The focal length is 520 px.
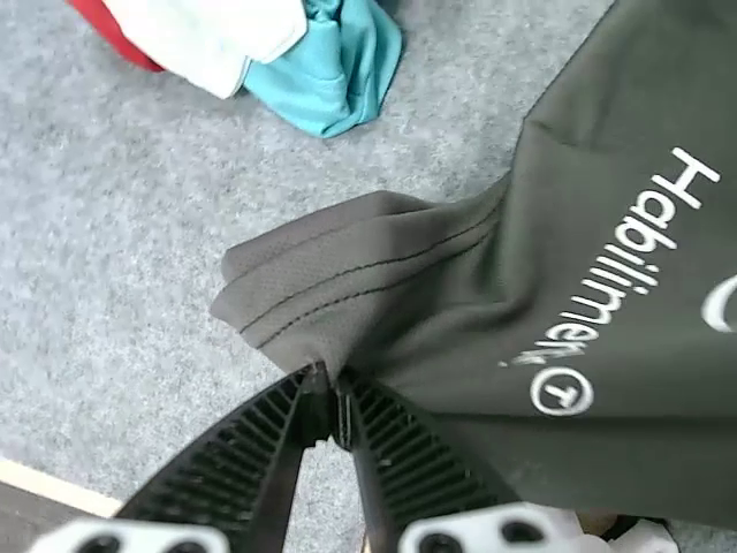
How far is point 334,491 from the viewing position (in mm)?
252

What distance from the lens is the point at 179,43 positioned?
206mm

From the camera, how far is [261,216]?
238 mm

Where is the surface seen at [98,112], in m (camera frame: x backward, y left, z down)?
(-0.246, 0.120, -0.075)

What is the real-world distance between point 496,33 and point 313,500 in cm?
22.3

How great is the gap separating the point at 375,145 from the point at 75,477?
23.4 centimetres

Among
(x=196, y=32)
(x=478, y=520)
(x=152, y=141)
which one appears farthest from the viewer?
(x=152, y=141)

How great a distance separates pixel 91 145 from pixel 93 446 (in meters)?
0.153

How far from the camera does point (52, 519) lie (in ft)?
0.938

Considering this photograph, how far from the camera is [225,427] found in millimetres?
101

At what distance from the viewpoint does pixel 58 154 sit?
253 mm

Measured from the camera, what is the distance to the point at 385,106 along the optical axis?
220mm

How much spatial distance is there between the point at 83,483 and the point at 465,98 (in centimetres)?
27.1

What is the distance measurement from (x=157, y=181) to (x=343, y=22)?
11.3cm

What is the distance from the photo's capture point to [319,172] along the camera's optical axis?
0.230 m

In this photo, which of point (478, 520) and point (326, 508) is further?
point (326, 508)

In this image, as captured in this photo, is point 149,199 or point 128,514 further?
point 149,199

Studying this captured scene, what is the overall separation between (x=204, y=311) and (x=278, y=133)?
3.57 inches

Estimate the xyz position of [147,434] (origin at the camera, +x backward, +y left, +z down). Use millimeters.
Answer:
(-267, 106, 82)

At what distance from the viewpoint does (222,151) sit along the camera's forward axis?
23.7cm

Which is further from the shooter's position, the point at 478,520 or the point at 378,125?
the point at 378,125

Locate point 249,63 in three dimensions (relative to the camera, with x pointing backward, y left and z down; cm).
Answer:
(-21.4, 4.4, -8.5)

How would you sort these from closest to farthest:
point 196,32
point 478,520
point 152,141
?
point 478,520, point 196,32, point 152,141
